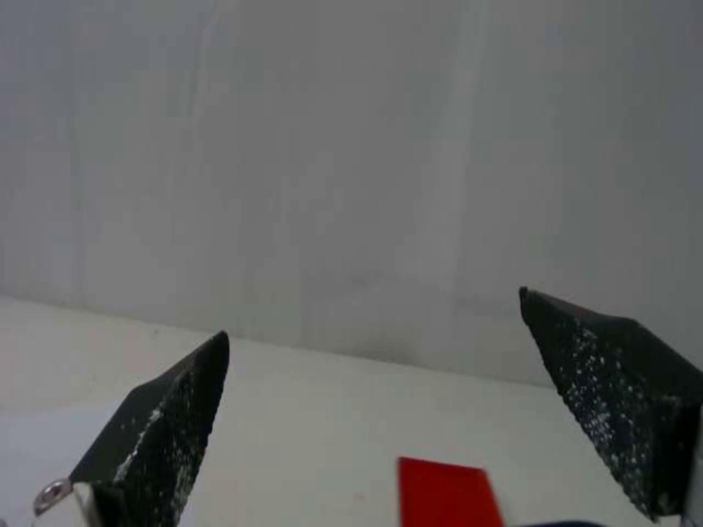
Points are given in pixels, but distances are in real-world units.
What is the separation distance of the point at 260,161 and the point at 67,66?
30.2 centimetres

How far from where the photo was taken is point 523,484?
13.61 inches

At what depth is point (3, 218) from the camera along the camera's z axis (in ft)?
1.83

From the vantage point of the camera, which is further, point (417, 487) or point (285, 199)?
point (285, 199)

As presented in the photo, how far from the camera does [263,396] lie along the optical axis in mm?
425

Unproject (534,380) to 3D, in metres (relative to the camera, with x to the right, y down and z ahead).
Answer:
(0.265, 0.125, 0.515)

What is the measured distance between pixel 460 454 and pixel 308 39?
1.391 ft

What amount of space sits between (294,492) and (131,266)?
40.5cm

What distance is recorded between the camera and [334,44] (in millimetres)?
468

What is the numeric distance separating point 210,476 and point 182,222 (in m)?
0.31

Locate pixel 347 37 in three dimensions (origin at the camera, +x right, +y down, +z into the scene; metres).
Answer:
(-0.006, -0.225, 0.465)

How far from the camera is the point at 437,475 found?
325 mm

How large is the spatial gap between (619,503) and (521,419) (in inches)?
4.55

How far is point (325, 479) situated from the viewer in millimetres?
324

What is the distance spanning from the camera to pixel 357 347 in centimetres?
53.3

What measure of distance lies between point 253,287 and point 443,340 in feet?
0.94

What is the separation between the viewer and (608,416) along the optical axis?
0.275 feet

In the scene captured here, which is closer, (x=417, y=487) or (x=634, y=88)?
(x=417, y=487)

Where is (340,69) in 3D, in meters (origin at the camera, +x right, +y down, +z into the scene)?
(-0.016, -0.197, 0.472)

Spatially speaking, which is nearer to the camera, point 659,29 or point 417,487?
point 417,487

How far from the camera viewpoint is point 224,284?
0.54 metres
